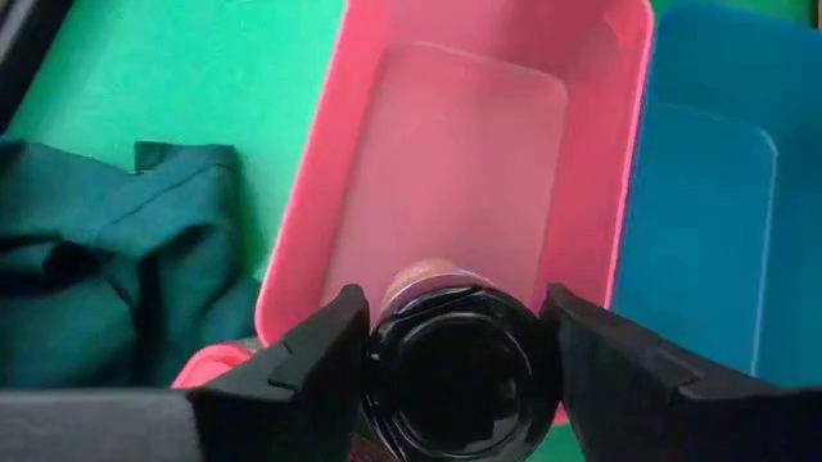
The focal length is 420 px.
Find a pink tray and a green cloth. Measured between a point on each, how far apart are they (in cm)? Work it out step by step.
Pink tray: at (466, 161), depth ≈ 23.0 cm
Green cloth: at (126, 290), depth ≈ 18.2 cm
Difference in the image plane ≈ 16.9 cm
Depth difference = 23.0 - 18.2 = 4.8 cm
Distance = sqrt(difference in the image plane^2 + depth difference^2) = sqrt(16.9^2 + 4.8^2) = 17.6 cm
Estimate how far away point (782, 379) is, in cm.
21.3
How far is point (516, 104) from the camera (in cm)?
23.6
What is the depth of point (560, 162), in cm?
22.9
